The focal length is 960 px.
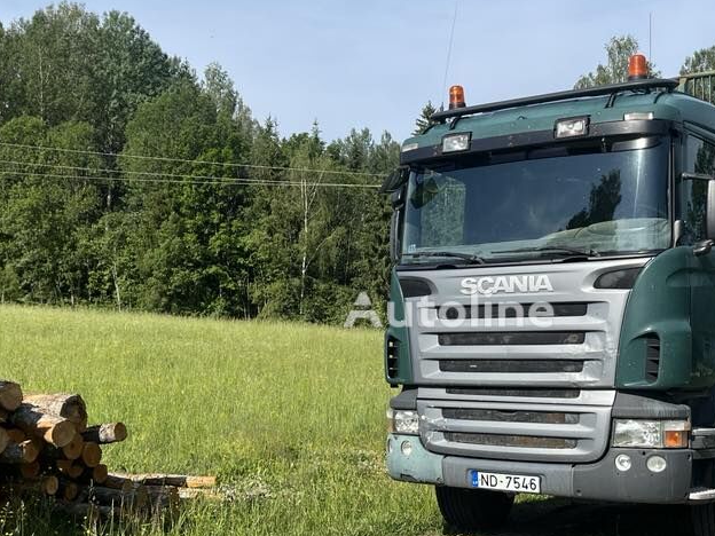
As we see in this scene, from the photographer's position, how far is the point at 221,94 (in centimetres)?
7813

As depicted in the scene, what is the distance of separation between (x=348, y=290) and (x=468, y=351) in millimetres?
51441

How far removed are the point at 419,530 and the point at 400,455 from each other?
1.08m

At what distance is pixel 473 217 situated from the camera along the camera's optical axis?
7079mm

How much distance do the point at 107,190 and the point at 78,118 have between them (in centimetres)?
773

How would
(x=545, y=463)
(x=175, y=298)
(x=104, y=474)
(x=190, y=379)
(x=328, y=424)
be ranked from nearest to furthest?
(x=545, y=463) → (x=104, y=474) → (x=328, y=424) → (x=190, y=379) → (x=175, y=298)

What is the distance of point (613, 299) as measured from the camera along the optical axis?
6157 mm

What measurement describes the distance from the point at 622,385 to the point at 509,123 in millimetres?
2152

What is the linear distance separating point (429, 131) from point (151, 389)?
884cm

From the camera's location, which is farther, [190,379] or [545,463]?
[190,379]

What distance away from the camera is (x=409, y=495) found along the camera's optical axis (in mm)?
8862

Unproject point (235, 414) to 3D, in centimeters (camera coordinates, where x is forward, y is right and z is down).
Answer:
(1320, -164, 199)

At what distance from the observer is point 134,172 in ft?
206

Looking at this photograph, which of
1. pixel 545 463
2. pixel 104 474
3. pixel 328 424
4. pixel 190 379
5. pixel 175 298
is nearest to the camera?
pixel 545 463

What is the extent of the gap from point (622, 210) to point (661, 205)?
259mm

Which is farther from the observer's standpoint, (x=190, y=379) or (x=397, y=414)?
(x=190, y=379)

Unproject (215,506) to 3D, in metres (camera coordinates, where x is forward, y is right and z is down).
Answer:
(7.94, -1.15, 1.96)

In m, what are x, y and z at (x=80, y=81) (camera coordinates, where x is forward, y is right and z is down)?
(71.80, -19.66, -13.27)

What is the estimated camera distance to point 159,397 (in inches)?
559

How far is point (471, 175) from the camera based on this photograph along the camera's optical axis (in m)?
7.19

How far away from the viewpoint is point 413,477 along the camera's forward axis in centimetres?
709

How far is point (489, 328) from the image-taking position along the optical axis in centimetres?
665

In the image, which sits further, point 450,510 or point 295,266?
point 295,266
